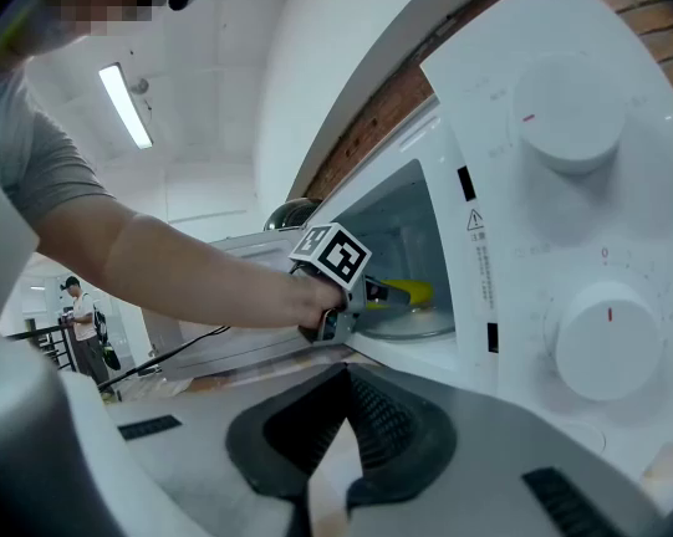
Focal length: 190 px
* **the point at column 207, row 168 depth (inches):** 94.7
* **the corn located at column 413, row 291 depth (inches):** 12.1
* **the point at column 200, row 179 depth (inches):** 93.3
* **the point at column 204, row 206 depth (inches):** 93.7
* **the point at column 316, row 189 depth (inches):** 39.9
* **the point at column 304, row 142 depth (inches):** 28.6
